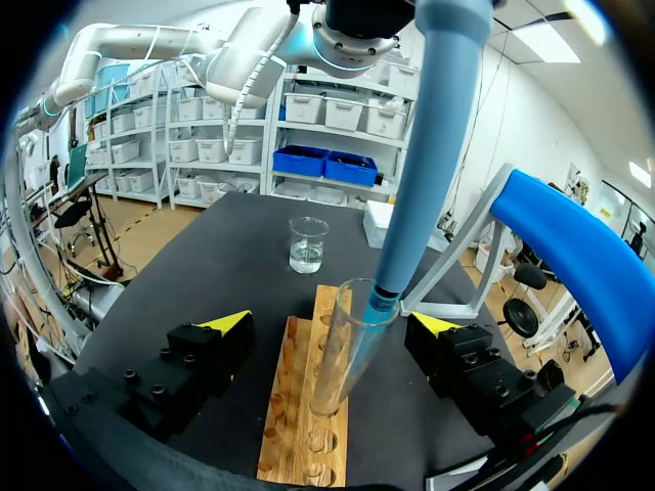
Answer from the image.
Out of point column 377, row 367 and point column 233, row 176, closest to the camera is point column 377, row 367.
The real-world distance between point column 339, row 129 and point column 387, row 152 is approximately 2.6 ft.
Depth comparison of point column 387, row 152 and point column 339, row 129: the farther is point column 387, row 152.
